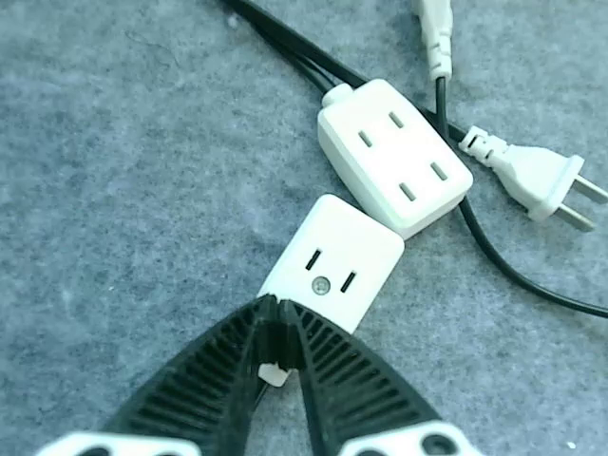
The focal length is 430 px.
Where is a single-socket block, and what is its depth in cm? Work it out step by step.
Position in the image: (332, 261)
Edge pixels: (309, 307), (366, 214)
Span in pixels = √((366 - 309)² + (307 - 214)²) = 109 px
Physical span ≈ 3.0 cm
Depth = focal length · physical span / span in pixels = 430 · 3.0 / 109 = 11.8 cm
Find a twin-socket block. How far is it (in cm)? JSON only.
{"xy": [394, 153], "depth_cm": 12.8}
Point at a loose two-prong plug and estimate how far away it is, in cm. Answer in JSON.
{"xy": [532, 180], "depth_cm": 14.1}
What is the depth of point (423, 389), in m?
0.134
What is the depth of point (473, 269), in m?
0.144
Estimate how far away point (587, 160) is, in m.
0.155
